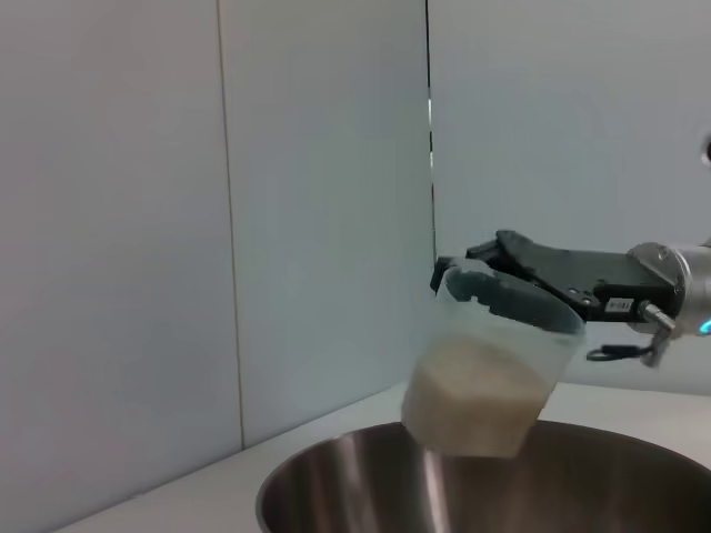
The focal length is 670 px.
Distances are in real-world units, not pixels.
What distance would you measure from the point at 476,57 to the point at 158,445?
65.5cm

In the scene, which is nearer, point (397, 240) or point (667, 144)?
point (667, 144)

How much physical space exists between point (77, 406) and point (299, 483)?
0.798 feet

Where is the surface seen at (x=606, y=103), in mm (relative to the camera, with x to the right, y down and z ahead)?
(312, -201, 826)

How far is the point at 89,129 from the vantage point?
53.8 cm

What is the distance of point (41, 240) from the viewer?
506mm

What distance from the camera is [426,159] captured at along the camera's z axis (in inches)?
38.19

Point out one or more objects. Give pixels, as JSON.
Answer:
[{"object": "cup", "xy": [489, 372]}]

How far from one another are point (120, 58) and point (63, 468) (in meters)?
0.329

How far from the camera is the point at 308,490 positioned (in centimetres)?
37.0

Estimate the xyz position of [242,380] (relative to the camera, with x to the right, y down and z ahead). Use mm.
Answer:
(-104, 110, 669)

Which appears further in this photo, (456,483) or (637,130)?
(637,130)

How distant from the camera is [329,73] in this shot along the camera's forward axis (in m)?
0.791

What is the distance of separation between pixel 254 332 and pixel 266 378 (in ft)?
0.165

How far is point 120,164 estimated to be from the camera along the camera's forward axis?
0.560 metres

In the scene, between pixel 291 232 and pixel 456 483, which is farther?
pixel 291 232

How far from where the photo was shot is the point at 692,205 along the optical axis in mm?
774

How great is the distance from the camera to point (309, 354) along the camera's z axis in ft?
2.470
